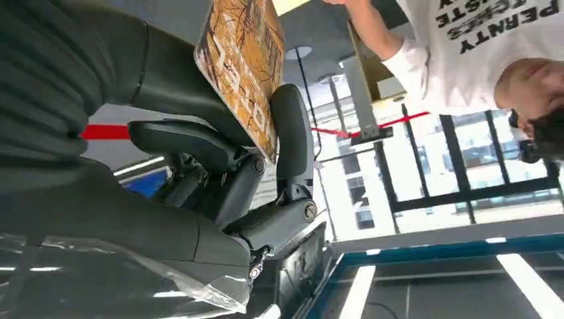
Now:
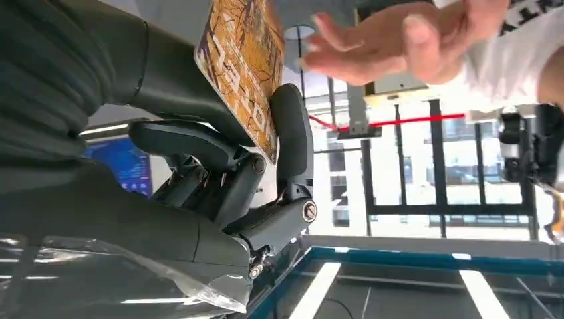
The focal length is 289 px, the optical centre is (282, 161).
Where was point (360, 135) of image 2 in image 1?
[372, 138]
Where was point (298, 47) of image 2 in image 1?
[299, 65]
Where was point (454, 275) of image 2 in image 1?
[492, 260]
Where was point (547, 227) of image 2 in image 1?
out of view
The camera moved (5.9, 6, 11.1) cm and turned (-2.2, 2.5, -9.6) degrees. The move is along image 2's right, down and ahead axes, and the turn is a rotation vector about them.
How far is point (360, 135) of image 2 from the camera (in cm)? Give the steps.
In image 1: (372, 138)
Lens distortion: small
With the camera's turn undone = (372, 138) rotated by (2.2, -2.5, 9.6) degrees = (362, 141)
Parallax in y = 141 - 135 = 6 px, too small to triangulate
Estimated depth: about 327.7 cm
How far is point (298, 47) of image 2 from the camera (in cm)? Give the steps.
In image 1: (299, 65)
Lens distortion: small
With the camera's turn undone = (299, 65) rotated by (2.2, -2.5, 9.6) degrees = (303, 56)
Parallax in y = 56 - 47 = 9 px, too small to triangulate
Estimated depth: about 309.7 cm
